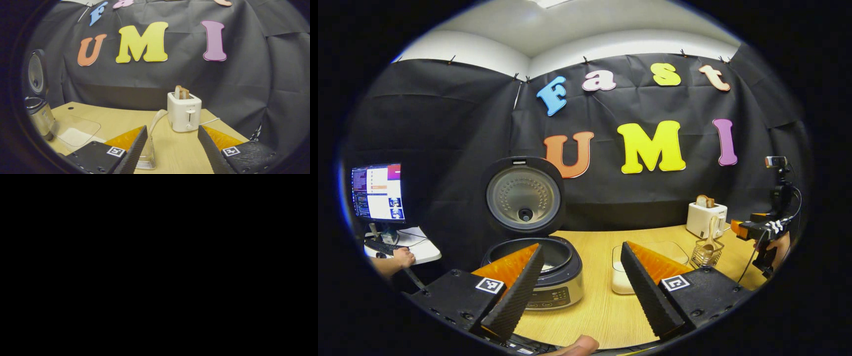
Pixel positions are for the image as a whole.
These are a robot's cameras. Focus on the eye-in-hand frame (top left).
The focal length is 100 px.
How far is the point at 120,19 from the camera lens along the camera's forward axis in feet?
2.013

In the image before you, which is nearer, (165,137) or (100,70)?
(165,137)

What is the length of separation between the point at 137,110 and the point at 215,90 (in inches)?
21.17

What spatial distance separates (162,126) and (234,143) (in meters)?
0.427

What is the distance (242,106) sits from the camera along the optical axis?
478 millimetres

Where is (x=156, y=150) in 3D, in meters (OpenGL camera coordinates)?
(-0.007, -0.248, -0.287)

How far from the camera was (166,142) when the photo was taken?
1.090ft

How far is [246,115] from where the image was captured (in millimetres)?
453

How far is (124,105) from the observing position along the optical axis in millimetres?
684

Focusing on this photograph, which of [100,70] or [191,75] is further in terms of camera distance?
[100,70]

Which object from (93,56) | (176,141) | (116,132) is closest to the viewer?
(176,141)

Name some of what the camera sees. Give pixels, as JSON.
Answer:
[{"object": "chopstick holder", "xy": [147, 156]}]

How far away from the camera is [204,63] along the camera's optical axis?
52.1 cm

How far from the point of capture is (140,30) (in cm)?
59.1

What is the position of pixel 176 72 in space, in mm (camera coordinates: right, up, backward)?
(124, 94, -573)

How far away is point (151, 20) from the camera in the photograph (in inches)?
22.38

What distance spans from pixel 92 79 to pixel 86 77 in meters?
0.071

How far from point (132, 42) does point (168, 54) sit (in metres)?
0.261
